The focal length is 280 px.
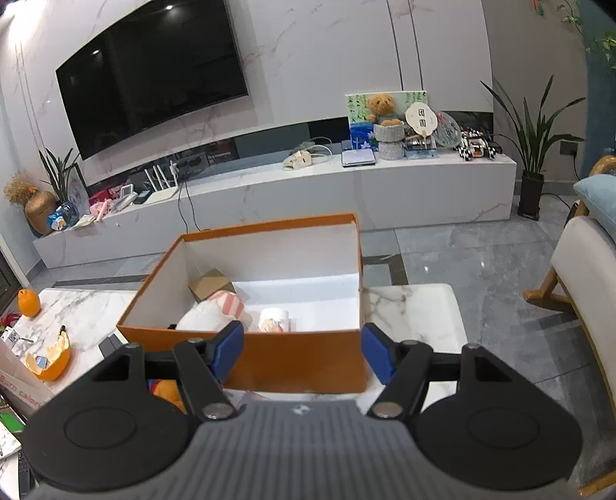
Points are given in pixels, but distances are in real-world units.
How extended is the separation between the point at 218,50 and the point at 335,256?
1.171 metres

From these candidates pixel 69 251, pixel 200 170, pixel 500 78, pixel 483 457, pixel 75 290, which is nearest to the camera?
pixel 483 457

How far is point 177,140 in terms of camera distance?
4.630 feet

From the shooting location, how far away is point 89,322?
50.6cm

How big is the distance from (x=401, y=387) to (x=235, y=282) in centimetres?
47.3

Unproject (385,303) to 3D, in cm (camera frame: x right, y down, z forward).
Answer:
(12.2, 6.7, 41.5)

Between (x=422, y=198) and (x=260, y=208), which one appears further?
(x=260, y=208)

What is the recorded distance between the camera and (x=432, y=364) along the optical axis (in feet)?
0.275

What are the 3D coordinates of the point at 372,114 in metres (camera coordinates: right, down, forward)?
(0.309, -0.644, 1.154)

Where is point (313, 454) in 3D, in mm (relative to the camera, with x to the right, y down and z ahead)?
(2, 35, 44)

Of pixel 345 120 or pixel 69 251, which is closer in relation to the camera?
pixel 345 120

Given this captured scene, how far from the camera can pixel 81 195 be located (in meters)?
1.650

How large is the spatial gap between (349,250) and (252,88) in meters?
1.163

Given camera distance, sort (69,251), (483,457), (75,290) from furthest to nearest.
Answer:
(69,251) → (75,290) → (483,457)

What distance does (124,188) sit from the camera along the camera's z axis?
160.3 centimetres

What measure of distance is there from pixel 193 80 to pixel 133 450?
4.796 feet

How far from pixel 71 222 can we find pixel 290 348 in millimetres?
2185

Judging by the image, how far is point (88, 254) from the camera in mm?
1670

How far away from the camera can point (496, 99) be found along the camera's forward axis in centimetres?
105.9

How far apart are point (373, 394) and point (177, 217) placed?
1.378 meters

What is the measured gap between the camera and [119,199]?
1.536 metres

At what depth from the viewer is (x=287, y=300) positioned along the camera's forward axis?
45.7 cm
